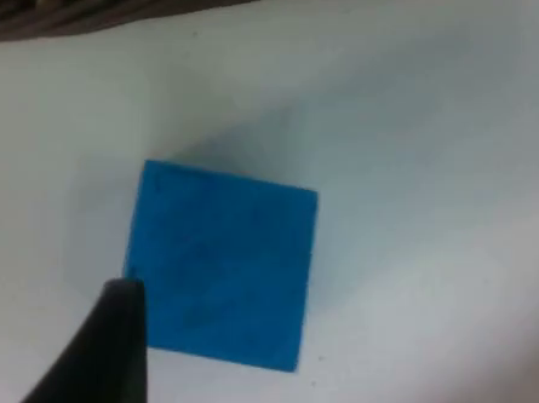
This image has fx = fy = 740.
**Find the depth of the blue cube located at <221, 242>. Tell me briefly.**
Roughly 199 millimeters from the viewpoint.

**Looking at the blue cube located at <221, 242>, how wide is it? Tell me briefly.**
I'd estimate 49 millimeters.

